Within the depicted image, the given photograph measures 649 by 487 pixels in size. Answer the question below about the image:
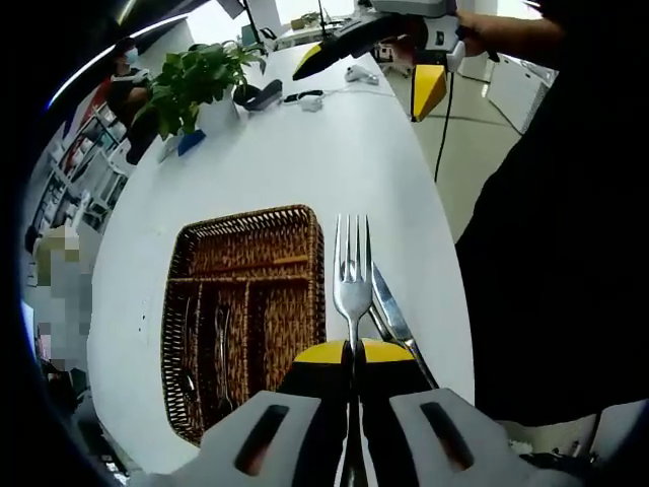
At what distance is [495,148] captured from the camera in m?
1.32

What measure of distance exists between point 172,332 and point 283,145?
16.78 inches

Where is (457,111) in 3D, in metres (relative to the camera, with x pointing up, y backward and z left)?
(1.363, -1.563, -1.114)

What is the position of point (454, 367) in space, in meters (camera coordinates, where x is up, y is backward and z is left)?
(-0.149, -0.214, -0.139)

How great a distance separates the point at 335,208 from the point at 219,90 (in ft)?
1.54

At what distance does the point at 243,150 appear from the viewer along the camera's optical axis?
0.44 m

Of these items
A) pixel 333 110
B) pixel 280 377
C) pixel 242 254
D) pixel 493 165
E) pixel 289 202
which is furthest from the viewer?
pixel 493 165

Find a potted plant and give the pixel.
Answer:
(194, 81)

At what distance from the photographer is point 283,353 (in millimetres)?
243

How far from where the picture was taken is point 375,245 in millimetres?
295

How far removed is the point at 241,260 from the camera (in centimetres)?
30.6

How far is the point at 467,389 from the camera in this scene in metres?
0.20

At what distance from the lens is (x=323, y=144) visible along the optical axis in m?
0.40

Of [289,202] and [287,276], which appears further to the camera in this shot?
[289,202]

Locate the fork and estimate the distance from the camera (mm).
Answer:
(352,279), 136 mm

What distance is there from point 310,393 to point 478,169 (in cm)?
164.6

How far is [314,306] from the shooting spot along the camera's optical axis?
22.7cm

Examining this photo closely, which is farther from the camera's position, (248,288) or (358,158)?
(358,158)

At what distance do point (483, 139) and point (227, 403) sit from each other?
213.0cm

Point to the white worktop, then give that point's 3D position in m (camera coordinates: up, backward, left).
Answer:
[304,152], at (0.195, -0.396, 0.081)

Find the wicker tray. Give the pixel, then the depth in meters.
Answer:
(294, 218), 0.298 meters
